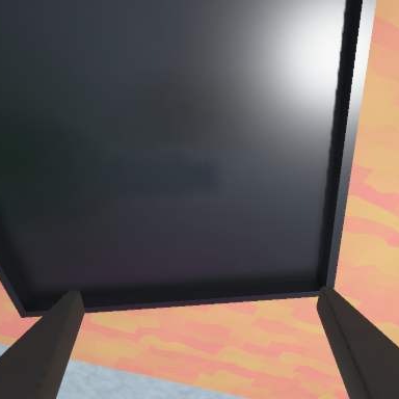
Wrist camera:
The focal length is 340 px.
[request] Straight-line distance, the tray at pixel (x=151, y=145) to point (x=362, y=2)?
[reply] It's about 5.3 in.
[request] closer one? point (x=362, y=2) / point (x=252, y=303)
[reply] Point (x=362, y=2), I think.
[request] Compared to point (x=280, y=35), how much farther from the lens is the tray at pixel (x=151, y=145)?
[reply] About 1.3 in.
